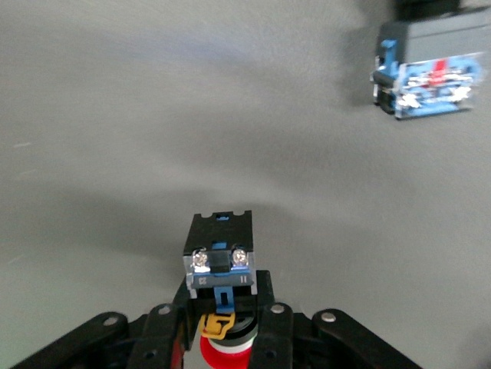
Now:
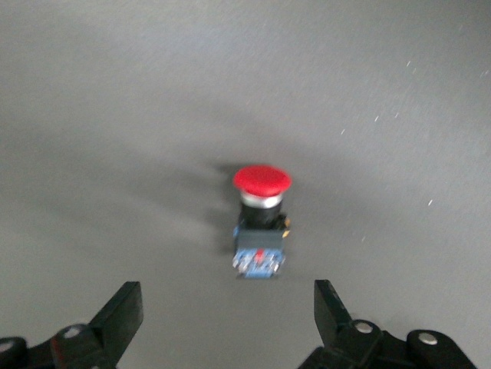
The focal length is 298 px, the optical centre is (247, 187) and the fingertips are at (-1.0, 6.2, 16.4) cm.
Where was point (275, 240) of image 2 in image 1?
[470, 37]
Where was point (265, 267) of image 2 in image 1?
[446, 97]
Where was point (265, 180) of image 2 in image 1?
out of view
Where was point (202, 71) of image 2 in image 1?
out of view
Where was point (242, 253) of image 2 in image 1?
[408, 74]
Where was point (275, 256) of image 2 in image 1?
[465, 71]
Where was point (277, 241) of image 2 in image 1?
[472, 37]
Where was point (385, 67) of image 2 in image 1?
out of view
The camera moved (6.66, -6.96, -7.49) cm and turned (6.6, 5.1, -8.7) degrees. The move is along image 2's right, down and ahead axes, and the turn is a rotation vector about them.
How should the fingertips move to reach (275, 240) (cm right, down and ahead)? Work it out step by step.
Same point in image 1: (470, 37)
Lens distortion: small
With the camera's turn undone = (470, 37) rotated by (-6.6, -5.1, 8.7) degrees = (438, 115)
Disparity in x = 438 - 275 = 163 px
Pixels from centre = 438 - 247 = 191 px
Depth = (focal length * move right - pixels from centre * move ahead) / disparity = (298 * 6.66 - 191 * (-7.49)) / 163 = (1984.68 - (-1430.59)) / 163 = 3415.27 / 163 = 21.0 cm
Right of the camera = (x - centre x) * depth / focal length = (275 - 247) * 21.0 / 298 = 2.0 cm
Down from the camera = (y - centre y) * depth / focal length = (240 - 187) * 21.0 / 298 = 3.7 cm
Offset = (right, down, depth) - fingertips = (2.0, 3.7, 21.0) - (-1.0, 6.2, 16.4) = (3.0, -2.5, 4.6) cm
If I closed now, would that point be between the fingertips? no
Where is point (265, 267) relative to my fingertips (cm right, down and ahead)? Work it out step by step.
Same point in image 1: (446, 97)
Lens distortion: small
With the camera's turn undone = (446, 97) rotated by (-6.6, -5.1, 8.7) degrees = (414, 164)
Disparity in x = 414 - 265 = 149 px
Pixels from centre = 414 - 247 = 167 px
Depth = (focal length * move right - pixels from centre * move ahead) / disparity = (298 * 6.66 - 167 * (-7.49)) / 149 = (1984.68 - (-1250.83)) / 149 = 3235.51 / 149 = 21.7 cm
Right of the camera = (x - centre x) * depth / focal length = (265 - 247) * 21.7 / 298 = 1.3 cm
Down from the camera = (y - centre y) * depth / focal length = (267 - 187) * 21.7 / 298 = 5.8 cm
Offset = (right, down, depth) - fingertips = (1.3, 5.8, 21.7) - (-1.0, 6.2, 16.4) = (2.3, -0.4, 5.3) cm
If I closed now, would that point be between the fingertips? no
